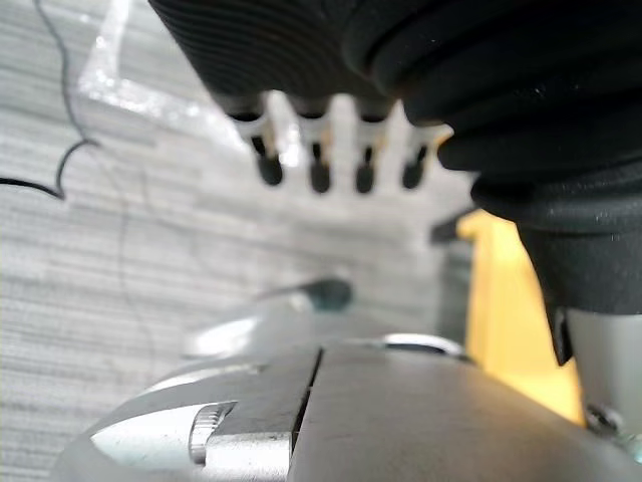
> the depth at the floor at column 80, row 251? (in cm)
~47.0 centimeters.
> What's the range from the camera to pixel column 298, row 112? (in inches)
~6.1 inches.
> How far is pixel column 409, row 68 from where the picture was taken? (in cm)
~6.6 centimeters.
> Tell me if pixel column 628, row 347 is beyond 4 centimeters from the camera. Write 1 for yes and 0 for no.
1
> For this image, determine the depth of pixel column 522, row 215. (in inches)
~3.2 inches.
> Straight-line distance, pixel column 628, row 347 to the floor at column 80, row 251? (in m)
~0.612 meters.
